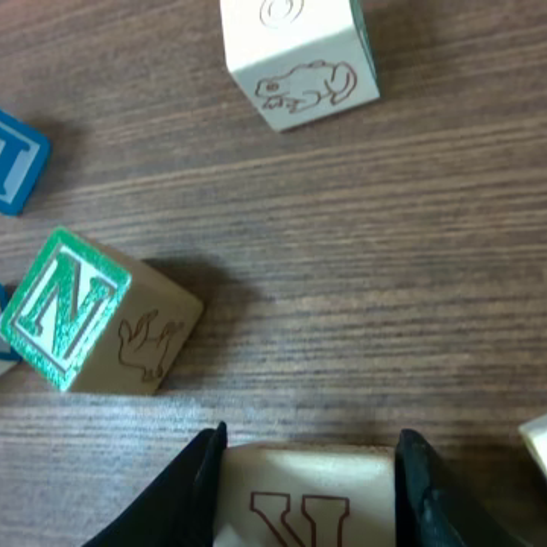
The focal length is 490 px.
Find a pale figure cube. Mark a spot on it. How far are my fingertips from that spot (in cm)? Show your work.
Where the fingertips would meet: pixel (308, 453), depth: about 9.5 cm
Pale figure cube: pixel (295, 40), depth: about 10.7 cm
Forward = object depth - fingertip depth = 10.7 - 9.5 = 1.2 cm
Right of the fingertips: about -0.3 cm
Down from the fingertips: about -8.6 cm
Total distance = sqrt(forward^2 + right^2 + down^2) = sqrt(1.2^2 + (-0.3)^2 + (-8.6)^2) = 8.7 cm
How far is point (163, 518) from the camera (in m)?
0.06
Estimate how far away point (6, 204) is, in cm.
16.2
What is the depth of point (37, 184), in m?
0.17
